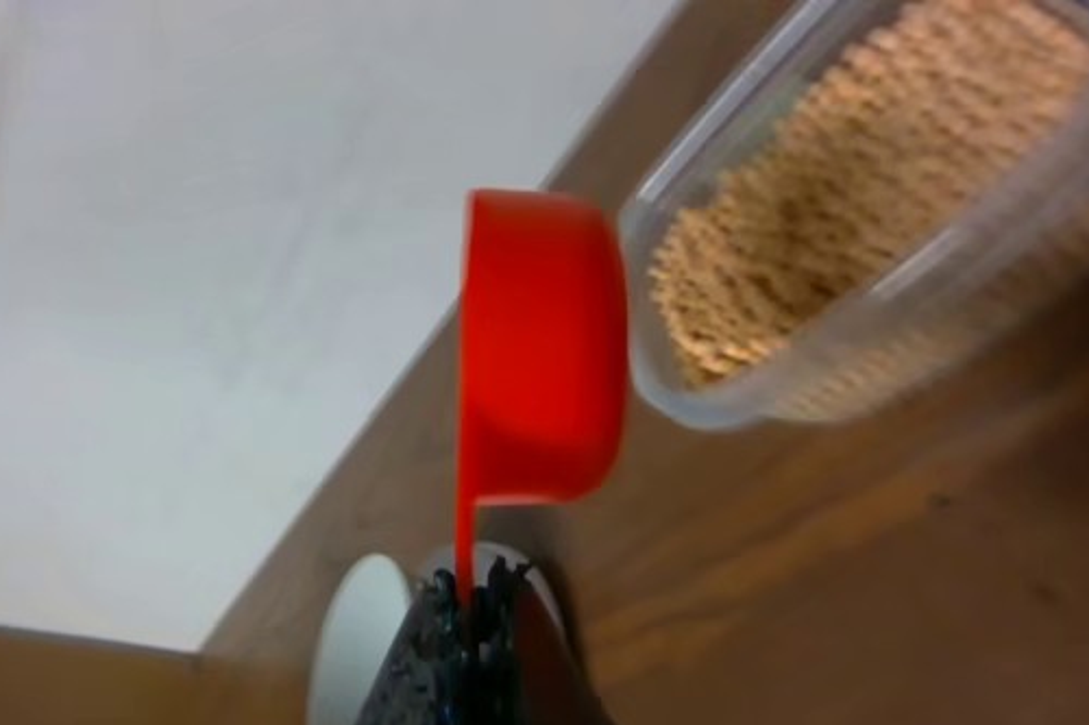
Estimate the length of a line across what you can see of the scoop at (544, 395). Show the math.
True size ≈ 2.4 cm
Endpoints: (460, 393), (624, 397)
Size in the image = √((624 - 460)² + (397 - 393)²) = 164 px
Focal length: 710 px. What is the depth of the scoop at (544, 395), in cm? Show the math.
Depth = focal length × true size / size in the image = 710 × 2.4 / 164 = 10.4 cm
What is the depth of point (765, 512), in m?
0.273
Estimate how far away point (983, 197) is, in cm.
16.1
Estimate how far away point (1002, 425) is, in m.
0.210
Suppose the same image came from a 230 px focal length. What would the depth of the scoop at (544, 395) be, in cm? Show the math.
Depth = focal length × true size / size in the image = 230 × 2.4 / 164 = 3.4 cm
